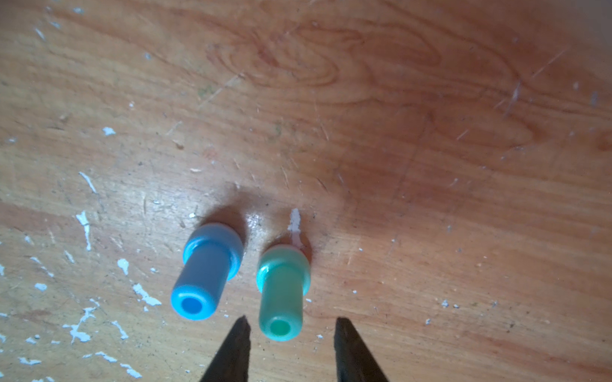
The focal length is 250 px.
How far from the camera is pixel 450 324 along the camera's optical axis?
0.487 ft

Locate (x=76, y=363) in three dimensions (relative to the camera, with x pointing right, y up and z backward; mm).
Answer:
(-147, -103, -154)

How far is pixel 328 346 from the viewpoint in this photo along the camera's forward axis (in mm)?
153

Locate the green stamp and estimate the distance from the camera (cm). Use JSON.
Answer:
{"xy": [283, 294], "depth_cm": 10.1}

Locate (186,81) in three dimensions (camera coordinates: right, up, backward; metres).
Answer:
(-0.046, 0.039, -0.095)

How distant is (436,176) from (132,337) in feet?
0.612

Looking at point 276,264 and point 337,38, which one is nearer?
point 337,38

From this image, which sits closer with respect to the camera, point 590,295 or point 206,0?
point 206,0

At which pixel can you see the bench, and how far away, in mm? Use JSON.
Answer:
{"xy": [448, 127], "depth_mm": 106}

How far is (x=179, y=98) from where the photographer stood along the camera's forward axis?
0.318 feet

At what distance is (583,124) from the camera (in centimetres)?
10.7

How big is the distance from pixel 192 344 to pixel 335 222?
11.4 centimetres

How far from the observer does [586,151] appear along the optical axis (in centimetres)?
11.2

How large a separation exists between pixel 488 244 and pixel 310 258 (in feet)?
0.288

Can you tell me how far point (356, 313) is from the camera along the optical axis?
0.143m

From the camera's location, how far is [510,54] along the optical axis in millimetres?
96

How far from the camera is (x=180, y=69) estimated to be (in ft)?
0.305

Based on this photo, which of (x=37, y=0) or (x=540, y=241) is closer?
(x=37, y=0)

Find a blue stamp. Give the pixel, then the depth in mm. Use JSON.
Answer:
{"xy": [209, 275], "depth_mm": 94}

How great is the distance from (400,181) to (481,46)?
2.11 inches
